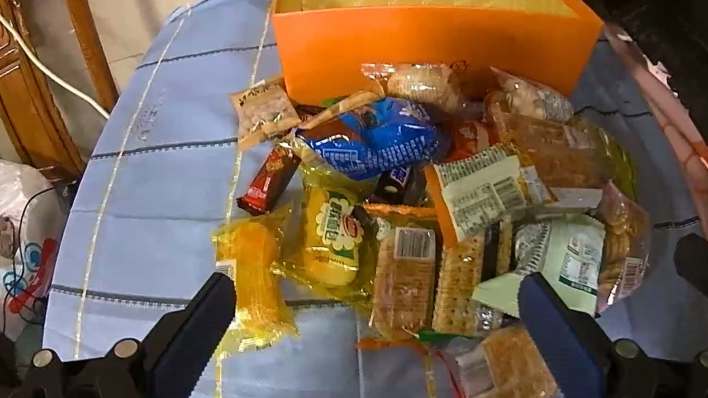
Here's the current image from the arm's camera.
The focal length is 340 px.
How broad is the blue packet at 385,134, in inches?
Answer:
1.9 inches
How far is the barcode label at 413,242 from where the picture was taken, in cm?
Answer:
22.3 centimetres
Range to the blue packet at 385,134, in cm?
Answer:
22.5 centimetres
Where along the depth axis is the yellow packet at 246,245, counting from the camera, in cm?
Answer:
22.3 centimetres
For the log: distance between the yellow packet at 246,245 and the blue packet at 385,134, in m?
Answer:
0.122 metres
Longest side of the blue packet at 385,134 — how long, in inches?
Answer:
3.1 inches
